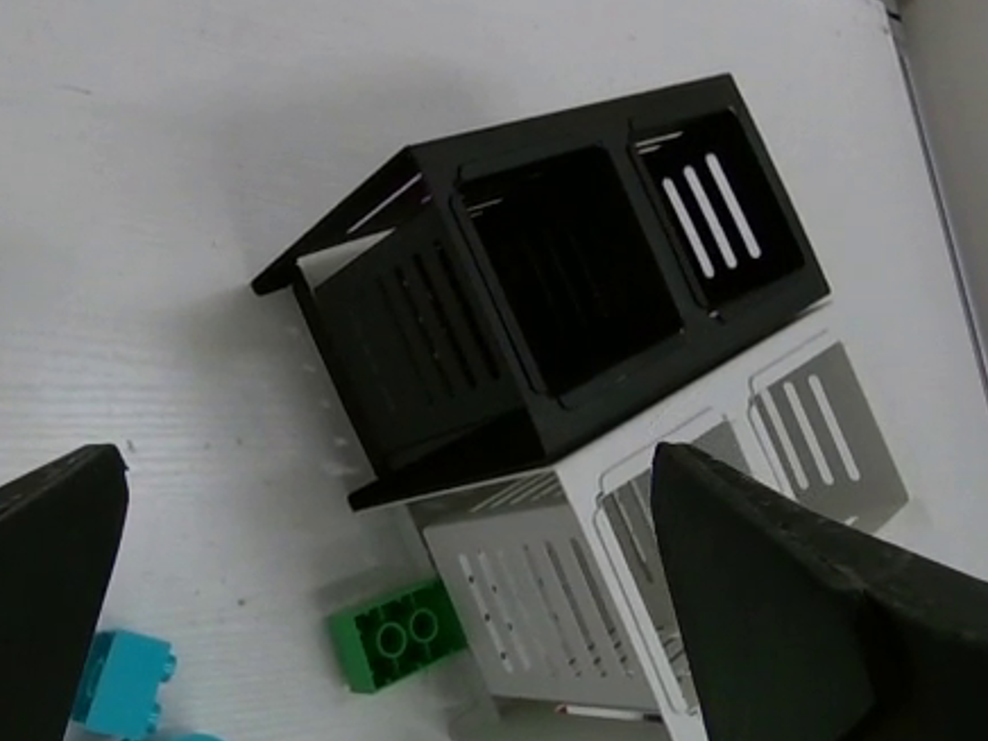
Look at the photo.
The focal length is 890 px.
how far left or right do the fingers have to go to be in line with the black bin at (411, 343) Right: 0.4 cm.
